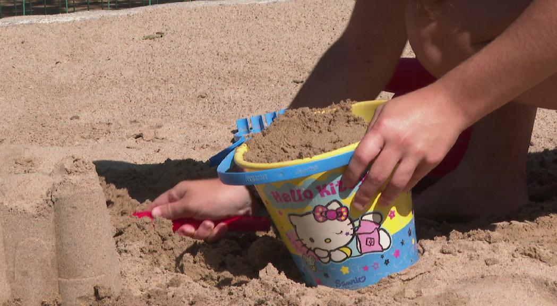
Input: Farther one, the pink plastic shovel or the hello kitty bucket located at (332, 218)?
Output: pink plastic shovel
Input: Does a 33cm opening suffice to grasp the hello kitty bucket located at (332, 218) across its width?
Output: Yep
